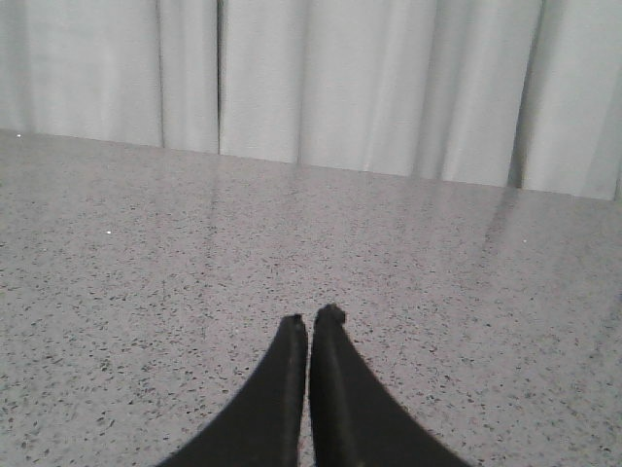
How far into the scene is the spot at (467, 276), counting from the camera? Give it in cm. Tell me briefly. -> The camera is 39.3cm from the spot at (467, 276).
How far into the scene is the spot at (186, 45), counting from the camera? Give it in cm. Tell me briefly. -> The camera is 56.6cm from the spot at (186, 45).
How far into the scene is the spot at (399, 49), counting from the camera? Give it in cm. Tell me briefly. -> The camera is 57.2cm from the spot at (399, 49).
How far into the scene is the spot at (442, 292), counting from the camera? Give it in cm. Tell me briefly. -> The camera is 36.3cm from the spot at (442, 292).
How far into the scene is the spot at (362, 28), counting from the camera? Give it in cm. Tell me briefly. -> The camera is 58.6cm from the spot at (362, 28).
How far into the scene is the spot at (78, 330), counting from the camera? Give it in cm. Tell me briefly. -> The camera is 26.8cm from the spot at (78, 330).
how far is the spot at (186, 45) from the spot at (467, 276) in real life
Give it in cm. Tell me briefly. -> About 40.9cm.
